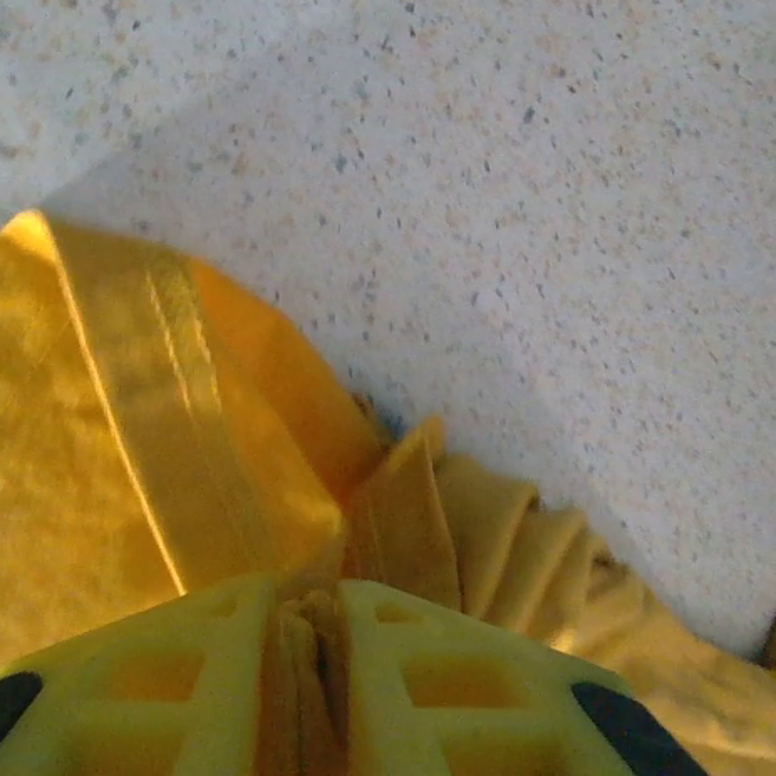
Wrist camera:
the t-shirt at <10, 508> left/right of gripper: left
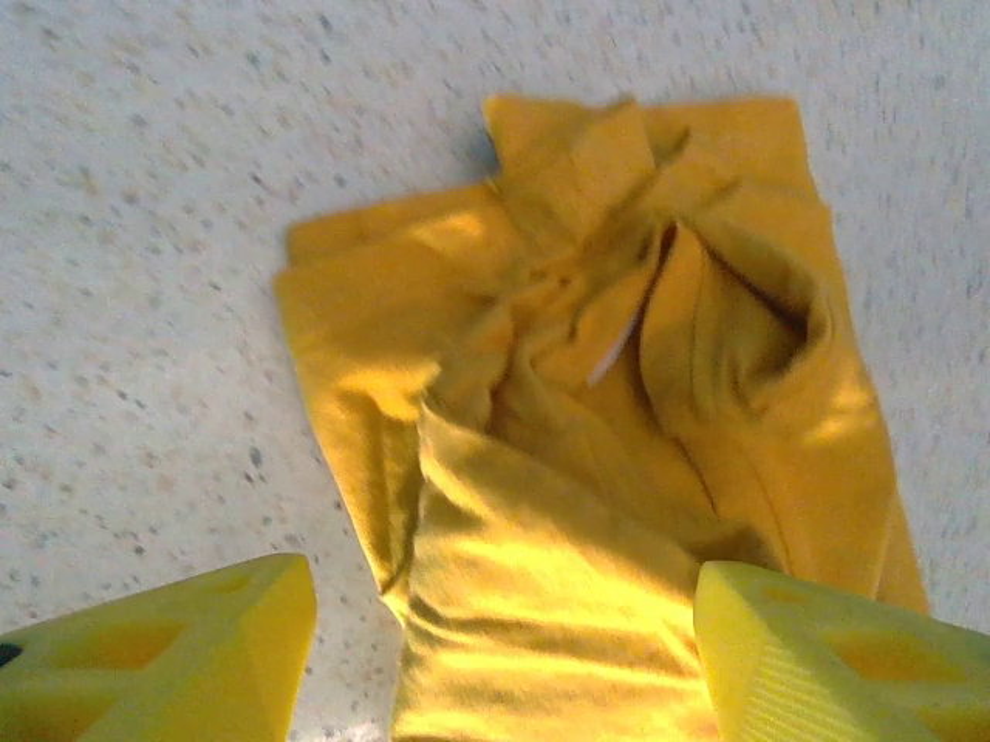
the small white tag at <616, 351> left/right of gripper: right
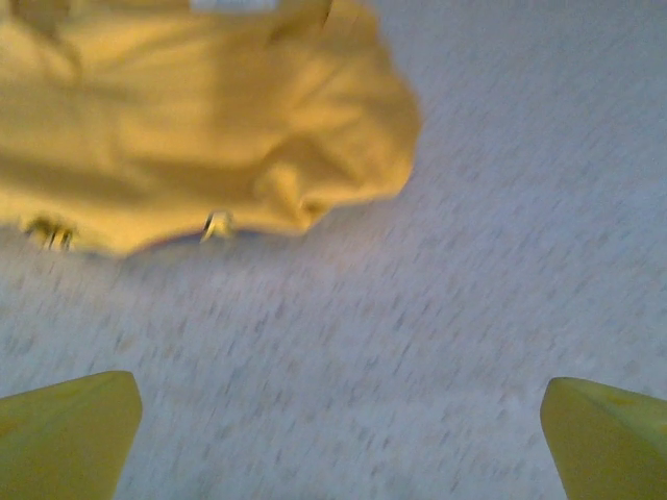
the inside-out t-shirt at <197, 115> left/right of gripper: left
